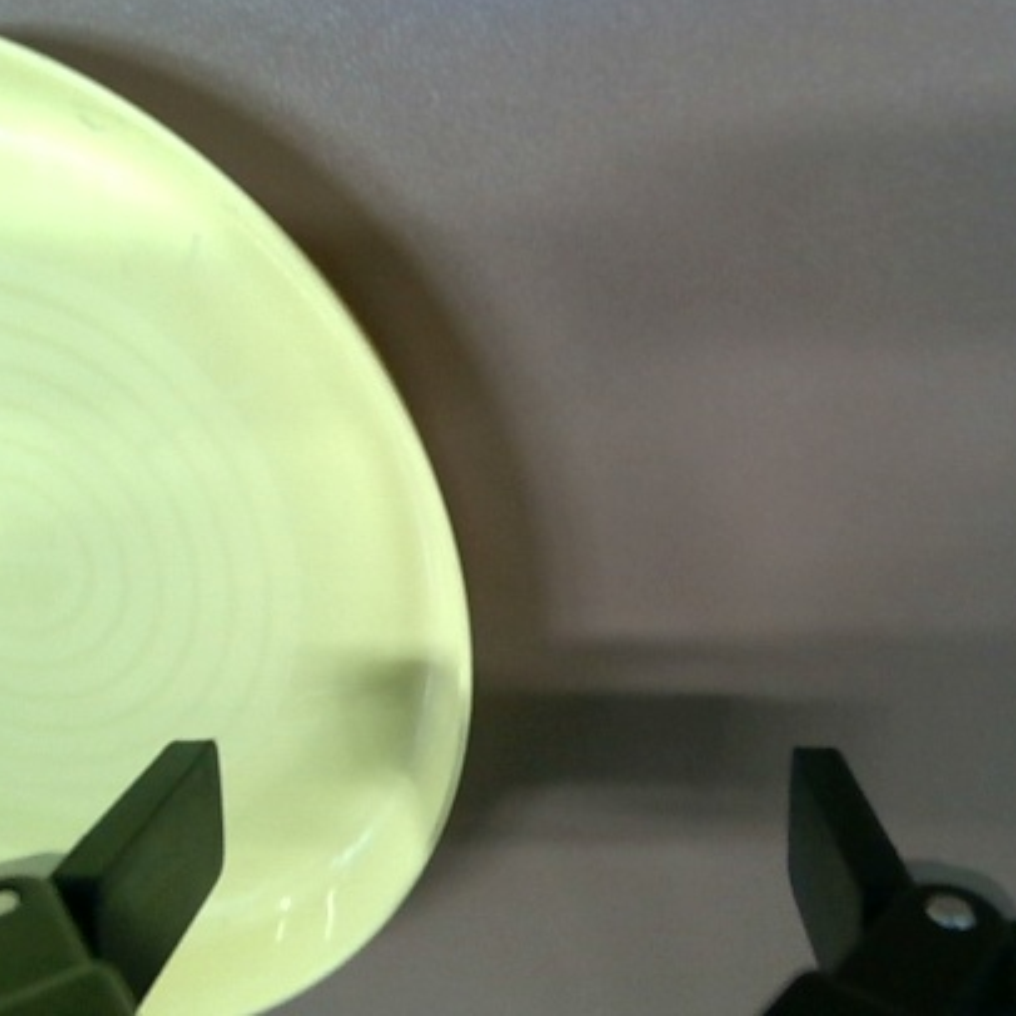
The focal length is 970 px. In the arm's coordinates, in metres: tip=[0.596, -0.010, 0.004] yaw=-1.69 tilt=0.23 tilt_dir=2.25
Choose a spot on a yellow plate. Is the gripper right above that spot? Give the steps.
Yellow plate: pixel (108, 504)
Spot straight below the gripper: (523, 748)
Gap right in the picture ≈ -0.070 m
Gap up in the picture ≈ 0.044 m
Picture right, in the arm's axes = (cos(yaw), sin(yaw)) = (cos(-1.69), sin(-1.69)) = (-0.119, -0.993)
Picture up, in the arm's axes = (-sin(yaw), cos(yaw)) = (0.993, -0.119)
Move = gap right * picture right + gap up * picture up = -0.070 * (-0.119, -0.993) + 0.044 * (0.993, -0.119) = (0.052, 0.064) m
New position = tip + move = (0.596, -0.010) + (0.052, 0.064) = (0.648, 0.054) m
Distance to move = sqrt(0.052^2 + 0.064^2) = 0.082 m
Lined up (within 0.02 m)? 0.082 >= 0.02, so no
